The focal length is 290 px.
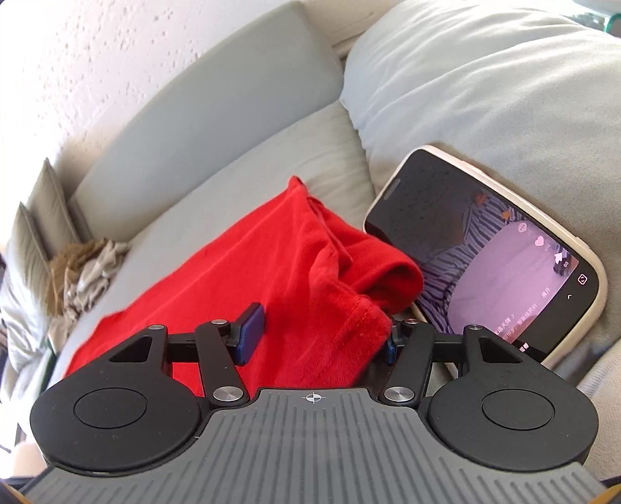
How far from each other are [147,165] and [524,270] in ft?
2.447

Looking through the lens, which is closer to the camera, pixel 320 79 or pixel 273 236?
pixel 273 236

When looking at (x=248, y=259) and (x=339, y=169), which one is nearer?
(x=248, y=259)

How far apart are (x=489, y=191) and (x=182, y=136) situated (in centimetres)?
62.3

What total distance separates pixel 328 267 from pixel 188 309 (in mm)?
137

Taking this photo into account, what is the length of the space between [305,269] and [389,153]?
0.138 metres

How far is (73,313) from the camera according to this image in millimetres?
536

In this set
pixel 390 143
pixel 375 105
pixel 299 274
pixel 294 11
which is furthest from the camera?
pixel 294 11

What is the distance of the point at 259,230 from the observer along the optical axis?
0.222m

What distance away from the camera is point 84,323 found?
0.464 meters

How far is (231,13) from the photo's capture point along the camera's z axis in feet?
1.639

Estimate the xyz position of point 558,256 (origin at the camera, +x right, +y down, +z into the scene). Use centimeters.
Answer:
(9.9, 0.4, 8.9)

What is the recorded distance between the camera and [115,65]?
0.532 m

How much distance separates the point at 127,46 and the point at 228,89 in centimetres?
38.9

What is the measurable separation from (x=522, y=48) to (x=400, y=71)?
0.143 meters

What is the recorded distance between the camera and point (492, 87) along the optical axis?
0.146 metres

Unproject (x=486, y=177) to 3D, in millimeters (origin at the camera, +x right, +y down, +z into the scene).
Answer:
(91, -37, 134)

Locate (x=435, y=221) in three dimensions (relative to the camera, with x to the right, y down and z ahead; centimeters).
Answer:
(6.7, -1.4, 15.5)

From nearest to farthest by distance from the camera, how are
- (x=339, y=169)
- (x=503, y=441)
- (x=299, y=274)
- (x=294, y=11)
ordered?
(x=503, y=441), (x=299, y=274), (x=339, y=169), (x=294, y=11)

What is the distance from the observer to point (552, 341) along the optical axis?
8.0cm

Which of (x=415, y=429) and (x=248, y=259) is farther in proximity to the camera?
(x=248, y=259)

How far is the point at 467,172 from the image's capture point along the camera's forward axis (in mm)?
146

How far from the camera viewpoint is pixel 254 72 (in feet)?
1.602
